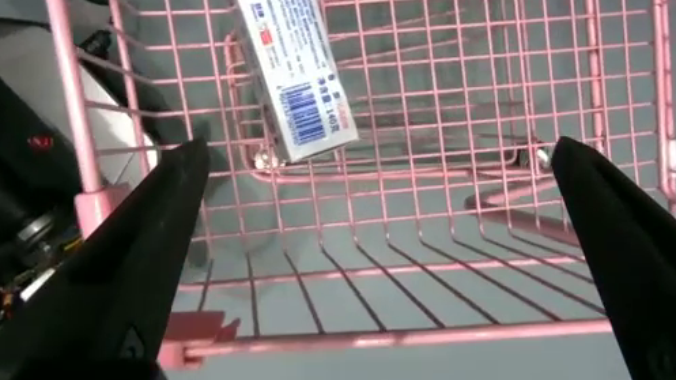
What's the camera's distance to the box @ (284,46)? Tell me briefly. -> In this image, the depth of the box @ (284,46) is roughly 24.2 centimeters.
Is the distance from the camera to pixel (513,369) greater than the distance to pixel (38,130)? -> yes
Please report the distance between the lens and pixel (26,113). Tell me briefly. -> From the lens, pixel (26,113) is about 64.4 centimeters away.
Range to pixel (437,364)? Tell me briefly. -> Pixel (437,364) has a depth from the camera of 99.6 centimeters.
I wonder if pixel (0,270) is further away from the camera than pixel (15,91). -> yes
